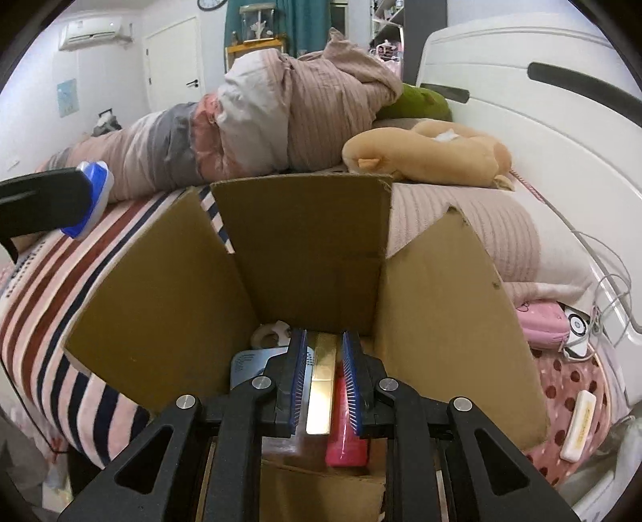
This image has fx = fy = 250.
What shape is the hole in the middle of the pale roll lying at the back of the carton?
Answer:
The hole is round.
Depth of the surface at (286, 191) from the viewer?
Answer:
0.161 metres
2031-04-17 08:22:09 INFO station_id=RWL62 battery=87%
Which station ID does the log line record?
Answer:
The station ID is RWL62.
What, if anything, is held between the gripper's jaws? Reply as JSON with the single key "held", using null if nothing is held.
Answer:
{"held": null}
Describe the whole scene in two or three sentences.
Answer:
A black two-jawed gripper reaches toward an open cardboard box that holds a few small items. The box sits by a bed with striped bedding, a rumpled quilt and a tan plush toy. Behind it are white walls, a door, an air conditioner and a teal curtain.
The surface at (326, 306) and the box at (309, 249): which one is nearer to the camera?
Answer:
The box at (309, 249)
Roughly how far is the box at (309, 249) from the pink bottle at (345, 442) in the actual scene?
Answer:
0.154 metres
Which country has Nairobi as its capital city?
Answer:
Nairobi is the capital of Kenya.
